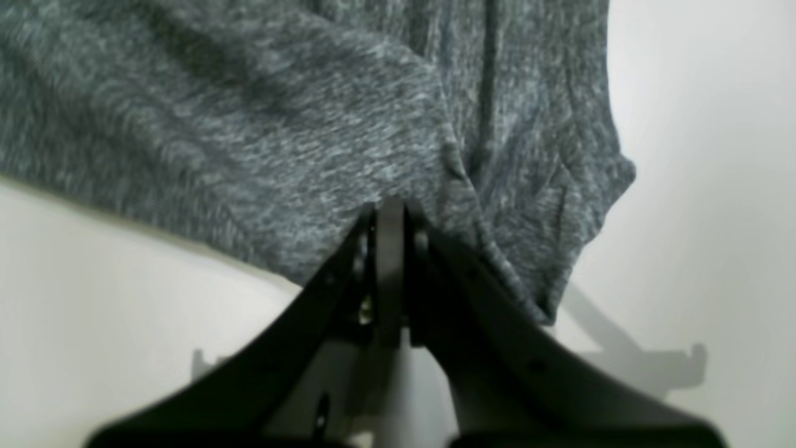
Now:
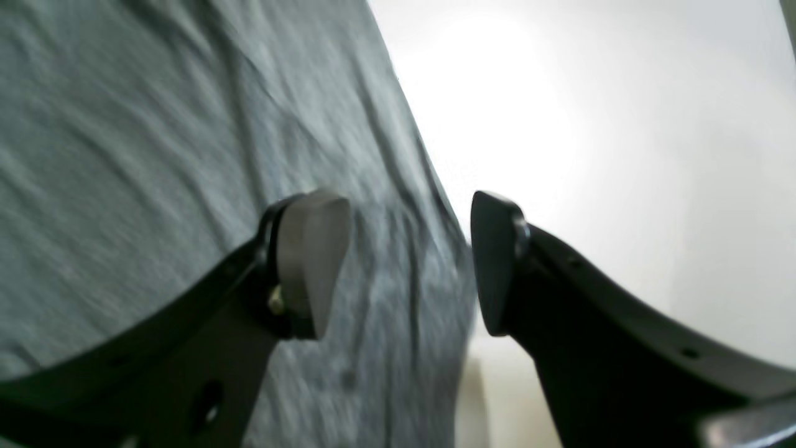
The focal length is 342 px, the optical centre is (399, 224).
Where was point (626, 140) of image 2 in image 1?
out of view
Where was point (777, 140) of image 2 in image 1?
out of view
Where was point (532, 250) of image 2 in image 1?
on the gripper
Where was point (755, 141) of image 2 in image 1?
out of view
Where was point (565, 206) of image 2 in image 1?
out of view
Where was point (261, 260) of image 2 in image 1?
on the gripper
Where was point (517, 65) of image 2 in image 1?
out of view
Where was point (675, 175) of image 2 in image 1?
out of view
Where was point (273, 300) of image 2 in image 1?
on the gripper
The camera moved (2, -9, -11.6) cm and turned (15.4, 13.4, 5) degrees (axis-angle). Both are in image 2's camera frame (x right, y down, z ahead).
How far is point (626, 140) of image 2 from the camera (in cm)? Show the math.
Match in image 1: out of view, so can't triangulate
Estimated depth ~ 29.2 cm
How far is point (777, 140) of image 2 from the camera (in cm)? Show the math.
Match in image 1: out of view, so can't triangulate
Estimated depth ~ 34.0 cm
